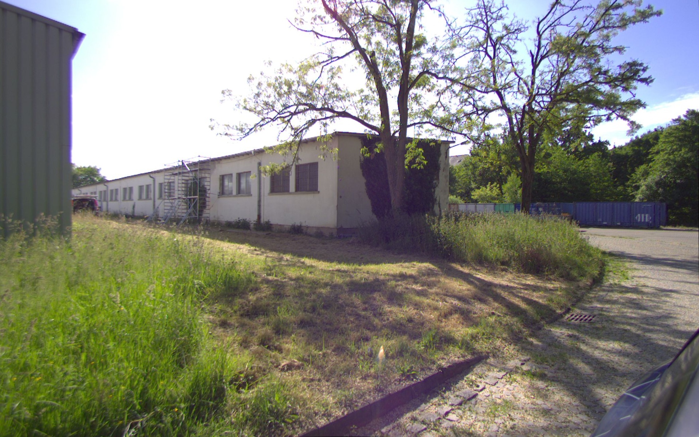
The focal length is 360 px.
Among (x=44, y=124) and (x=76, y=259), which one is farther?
(x=44, y=124)

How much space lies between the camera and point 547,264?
9054 millimetres

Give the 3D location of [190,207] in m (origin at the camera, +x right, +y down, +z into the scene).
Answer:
(-9.66, -0.41, 22.67)

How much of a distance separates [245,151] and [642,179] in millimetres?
57832

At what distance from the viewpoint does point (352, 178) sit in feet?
54.2

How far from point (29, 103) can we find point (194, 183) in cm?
2087

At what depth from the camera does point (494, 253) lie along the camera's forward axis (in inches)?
392

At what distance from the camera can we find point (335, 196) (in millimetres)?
15993

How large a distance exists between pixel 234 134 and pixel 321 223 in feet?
18.5

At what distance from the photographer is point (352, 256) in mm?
10682

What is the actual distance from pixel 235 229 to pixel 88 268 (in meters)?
17.2

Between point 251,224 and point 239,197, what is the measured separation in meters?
2.07

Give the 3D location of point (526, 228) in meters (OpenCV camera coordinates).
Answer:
(5.67, 0.44, 11.31)

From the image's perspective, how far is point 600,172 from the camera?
2291 inches

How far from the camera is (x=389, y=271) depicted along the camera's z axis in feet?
25.4

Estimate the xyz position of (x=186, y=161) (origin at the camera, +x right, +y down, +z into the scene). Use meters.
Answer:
(-11.38, -3.63, 25.96)

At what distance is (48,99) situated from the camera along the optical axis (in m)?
6.30

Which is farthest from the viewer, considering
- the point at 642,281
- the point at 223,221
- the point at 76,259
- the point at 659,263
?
the point at 223,221

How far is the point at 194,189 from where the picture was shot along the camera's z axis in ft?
85.9

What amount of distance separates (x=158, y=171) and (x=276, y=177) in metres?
17.4

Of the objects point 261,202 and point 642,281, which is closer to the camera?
point 642,281

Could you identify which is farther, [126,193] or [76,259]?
[126,193]

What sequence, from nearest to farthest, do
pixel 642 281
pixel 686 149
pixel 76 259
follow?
pixel 76 259 < pixel 642 281 < pixel 686 149
